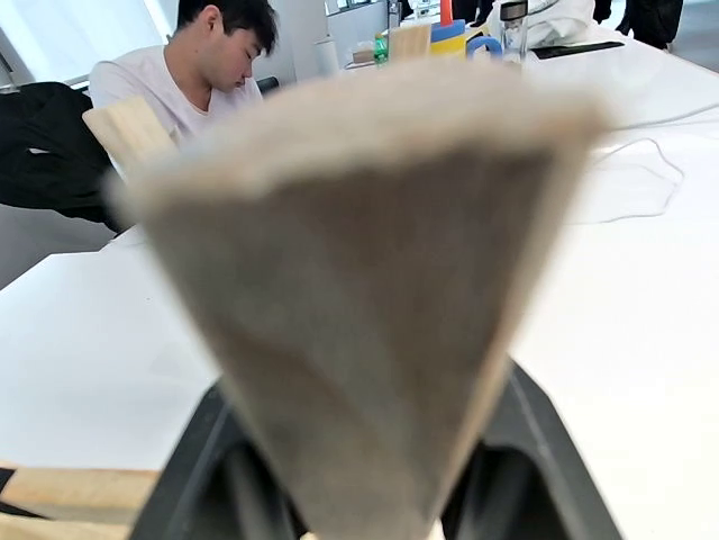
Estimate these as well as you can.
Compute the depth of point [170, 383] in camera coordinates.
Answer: About 35.5 centimetres
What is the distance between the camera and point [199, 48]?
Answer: About 88.5 centimetres
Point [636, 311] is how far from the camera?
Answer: About 29.6 centimetres
